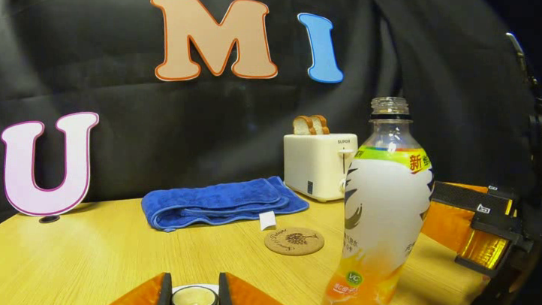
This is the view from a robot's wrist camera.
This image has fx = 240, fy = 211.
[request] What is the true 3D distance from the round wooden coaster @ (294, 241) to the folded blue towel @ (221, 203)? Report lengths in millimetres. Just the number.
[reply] 200
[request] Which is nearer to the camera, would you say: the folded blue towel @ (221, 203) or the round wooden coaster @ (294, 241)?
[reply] round wooden coaster
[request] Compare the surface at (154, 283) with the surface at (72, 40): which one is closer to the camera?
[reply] surface at (154, 283)
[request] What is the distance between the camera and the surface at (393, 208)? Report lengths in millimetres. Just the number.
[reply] 118
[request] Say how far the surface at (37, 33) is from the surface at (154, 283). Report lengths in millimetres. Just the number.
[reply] 815
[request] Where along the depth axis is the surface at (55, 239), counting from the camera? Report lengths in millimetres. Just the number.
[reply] 276
